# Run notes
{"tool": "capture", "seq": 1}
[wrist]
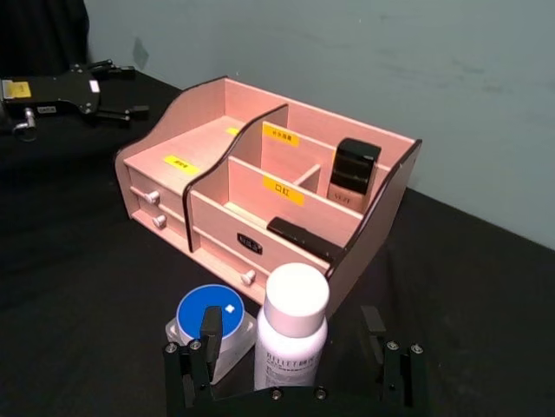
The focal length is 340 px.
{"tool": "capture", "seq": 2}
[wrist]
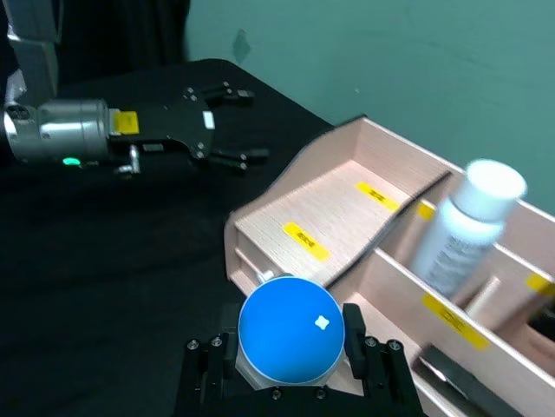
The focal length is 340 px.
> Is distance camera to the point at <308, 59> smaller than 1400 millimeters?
Yes.
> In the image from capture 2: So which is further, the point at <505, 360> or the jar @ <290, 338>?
The point at <505, 360>.
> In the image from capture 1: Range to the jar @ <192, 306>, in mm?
277 millimeters.
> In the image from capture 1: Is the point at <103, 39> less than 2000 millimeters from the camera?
Yes.
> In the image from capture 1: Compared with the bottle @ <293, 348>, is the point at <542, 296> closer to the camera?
No.
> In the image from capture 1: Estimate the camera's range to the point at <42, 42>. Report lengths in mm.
894 millimeters.
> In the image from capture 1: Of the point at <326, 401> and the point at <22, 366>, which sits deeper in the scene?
The point at <22, 366>.
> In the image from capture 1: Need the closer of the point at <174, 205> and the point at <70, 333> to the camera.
The point at <70, 333>.
